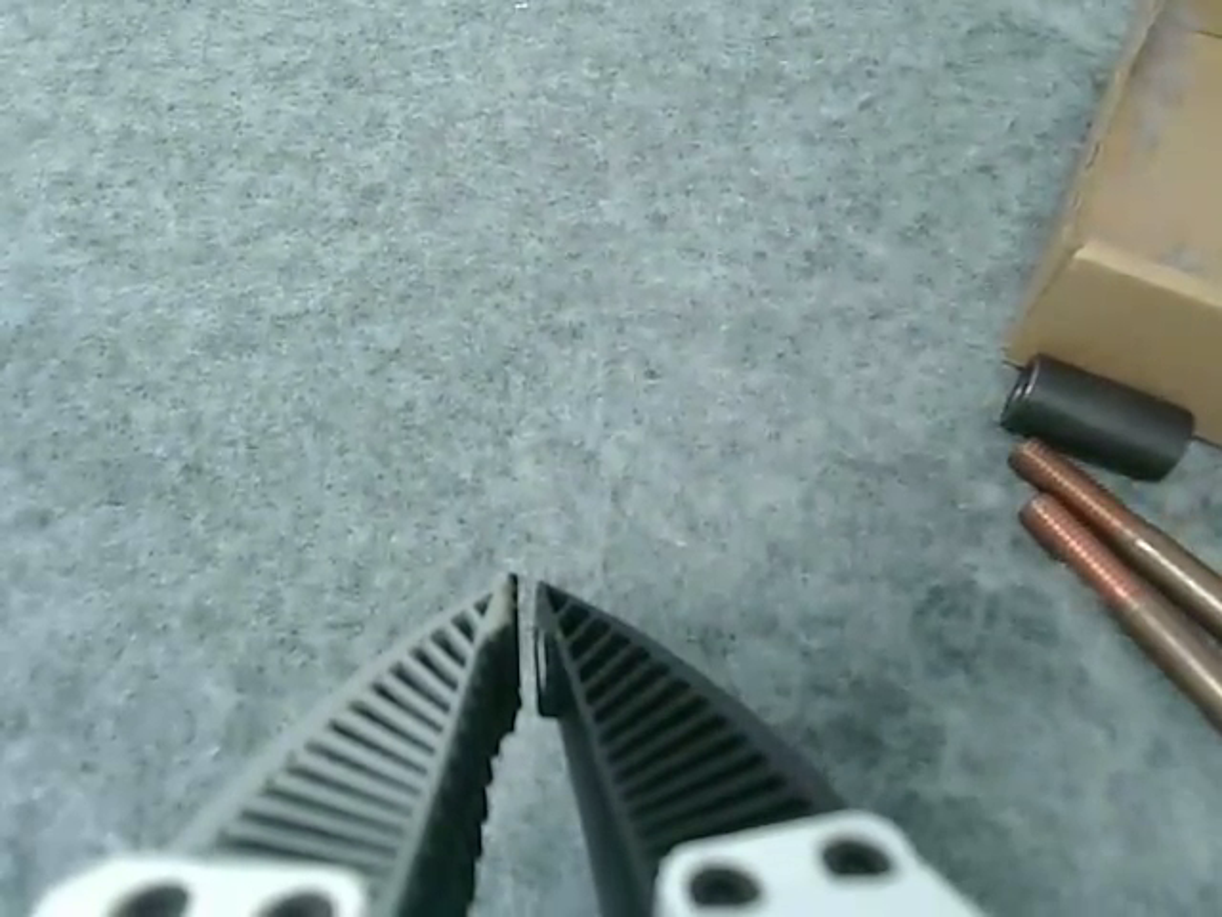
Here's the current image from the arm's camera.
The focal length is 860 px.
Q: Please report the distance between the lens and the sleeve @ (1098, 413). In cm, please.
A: around 18.3 cm
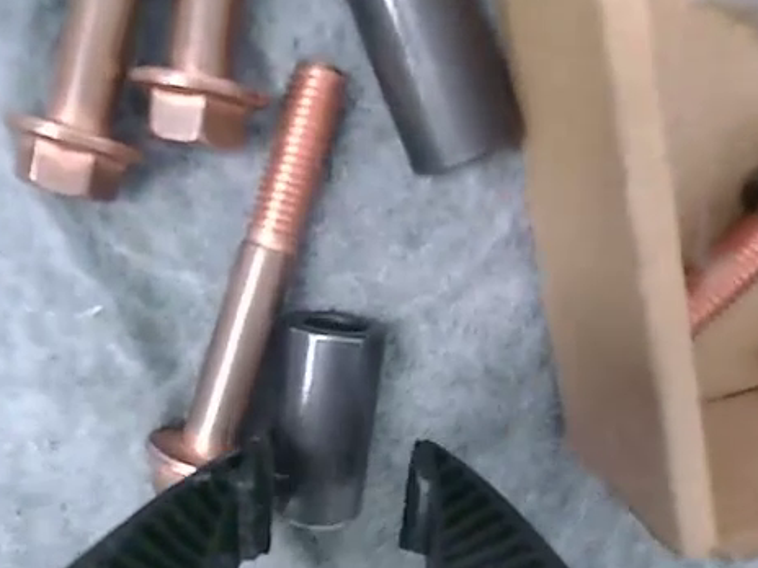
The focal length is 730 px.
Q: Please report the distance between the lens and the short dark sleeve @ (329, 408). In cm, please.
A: around 12.1 cm
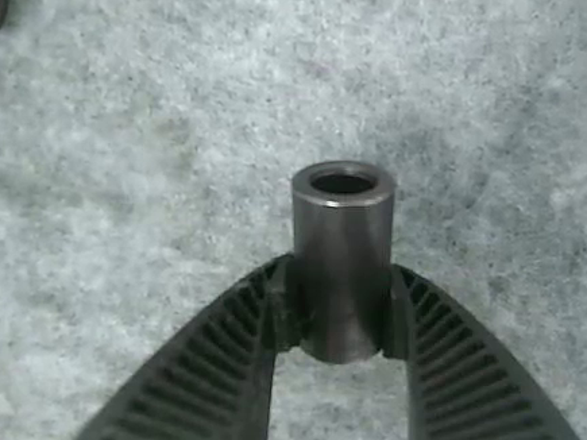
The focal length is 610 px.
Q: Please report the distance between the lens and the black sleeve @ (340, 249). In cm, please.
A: around 11.3 cm
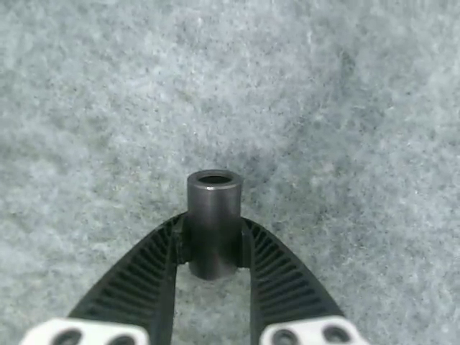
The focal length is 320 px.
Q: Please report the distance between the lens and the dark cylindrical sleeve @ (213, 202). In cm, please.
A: around 10.8 cm
